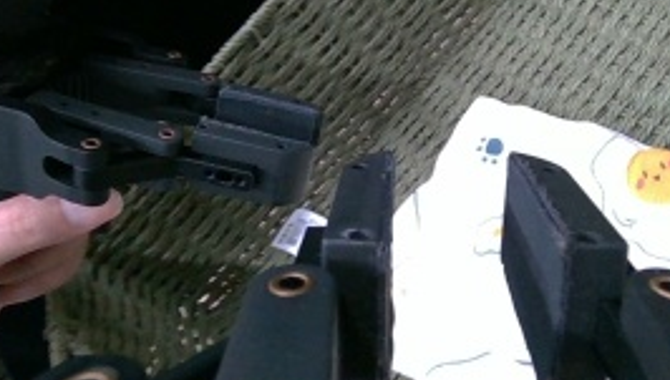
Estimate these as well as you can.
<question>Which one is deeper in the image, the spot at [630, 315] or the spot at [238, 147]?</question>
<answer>Given the spot at [238, 147] and the spot at [630, 315], the farther one from the lens is the spot at [238, 147].</answer>
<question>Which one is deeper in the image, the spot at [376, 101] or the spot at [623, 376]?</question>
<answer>Given the spot at [623, 376] and the spot at [376, 101], the farther one from the lens is the spot at [376, 101].</answer>
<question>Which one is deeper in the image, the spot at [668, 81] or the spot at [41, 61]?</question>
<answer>Given the spot at [41, 61] and the spot at [668, 81], the farther one from the lens is the spot at [668, 81].</answer>
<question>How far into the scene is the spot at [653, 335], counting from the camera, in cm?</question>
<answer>The depth at the spot at [653, 335] is 6.0 centimeters.</answer>
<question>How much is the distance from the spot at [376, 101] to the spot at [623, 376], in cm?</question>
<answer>The vector from the spot at [376, 101] to the spot at [623, 376] has a length of 30.0 centimeters.</answer>
